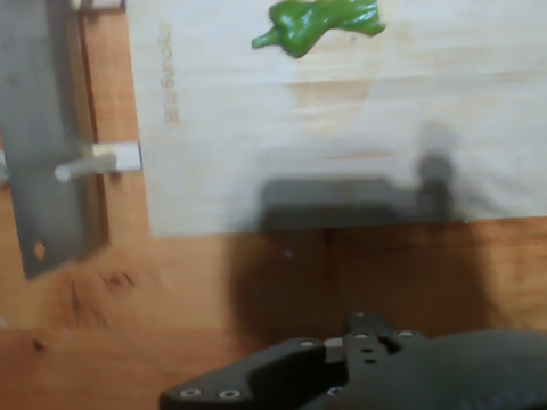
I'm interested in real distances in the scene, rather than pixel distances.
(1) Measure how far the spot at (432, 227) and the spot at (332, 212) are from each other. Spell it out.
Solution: Eighty-four millimetres.
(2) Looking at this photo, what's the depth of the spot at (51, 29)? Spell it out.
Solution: Three hundred forty-eight millimetres.
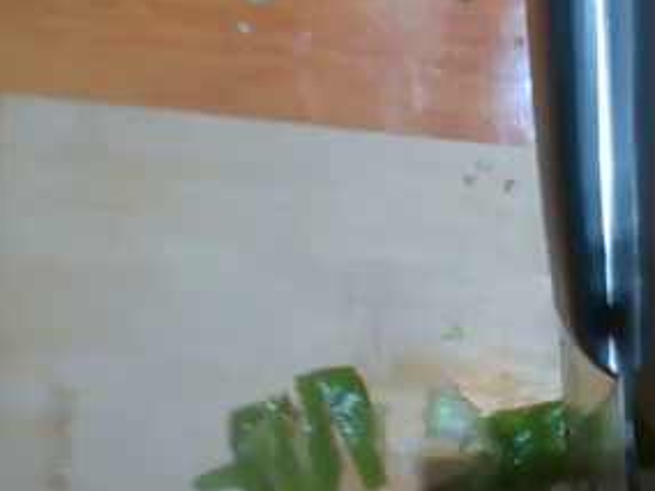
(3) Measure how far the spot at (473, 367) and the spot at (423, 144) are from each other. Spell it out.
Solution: Seventy-four millimetres.
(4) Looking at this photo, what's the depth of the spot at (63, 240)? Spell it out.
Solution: Three hundred sixty-one millimetres.
